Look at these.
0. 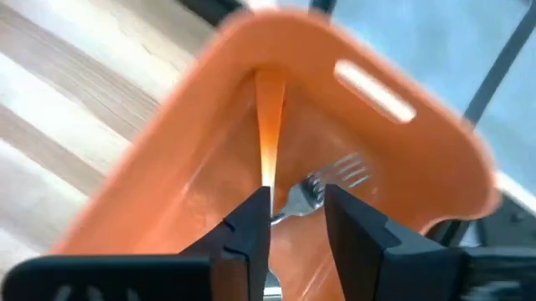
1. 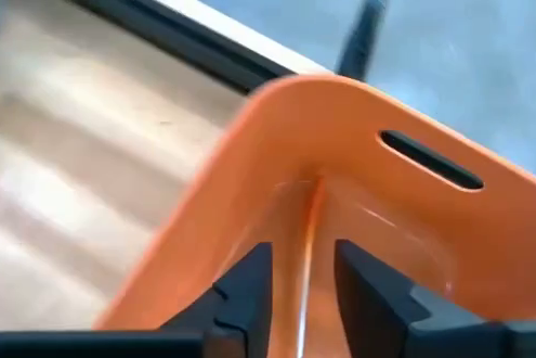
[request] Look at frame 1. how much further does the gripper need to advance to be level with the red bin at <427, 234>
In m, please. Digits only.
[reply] 0.081
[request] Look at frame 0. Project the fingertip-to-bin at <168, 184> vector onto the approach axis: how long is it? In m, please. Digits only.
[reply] 0.048
